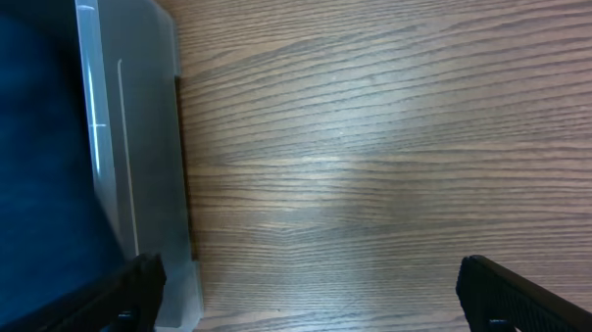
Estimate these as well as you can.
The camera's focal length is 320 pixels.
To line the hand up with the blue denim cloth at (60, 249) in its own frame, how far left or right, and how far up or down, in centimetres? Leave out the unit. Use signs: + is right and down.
[-15.8, 6.5]
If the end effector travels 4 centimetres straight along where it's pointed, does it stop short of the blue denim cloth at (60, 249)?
yes
